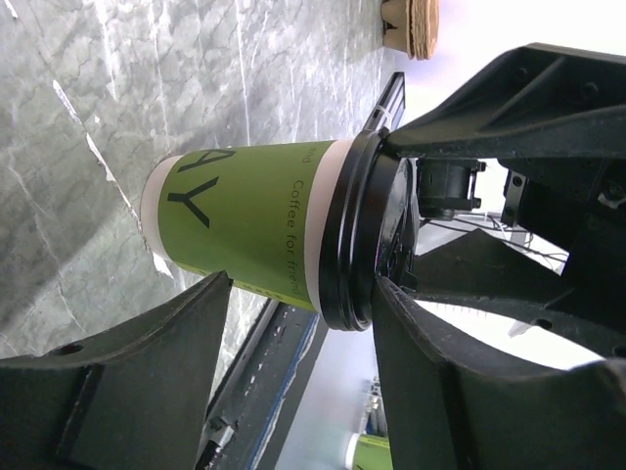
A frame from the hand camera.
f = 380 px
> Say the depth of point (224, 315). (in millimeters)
147 millimeters
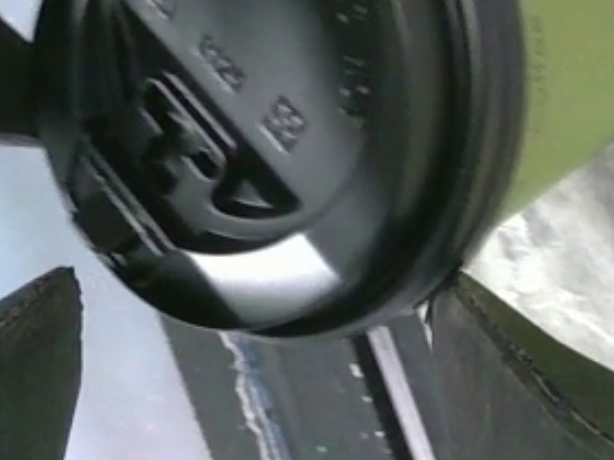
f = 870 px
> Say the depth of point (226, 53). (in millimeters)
124 millimeters
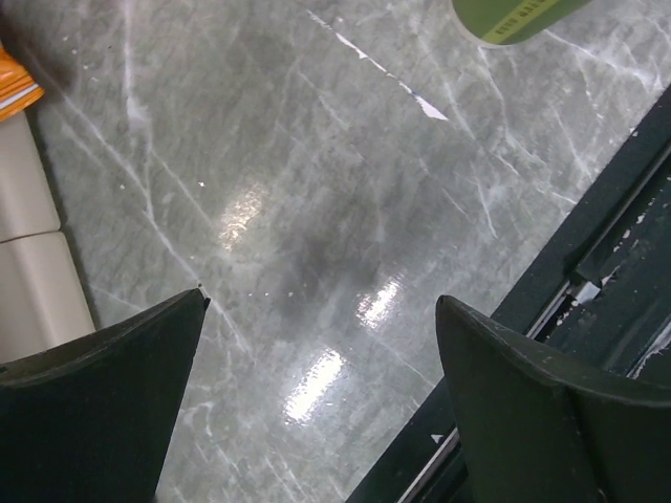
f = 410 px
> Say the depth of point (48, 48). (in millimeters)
248 millimeters
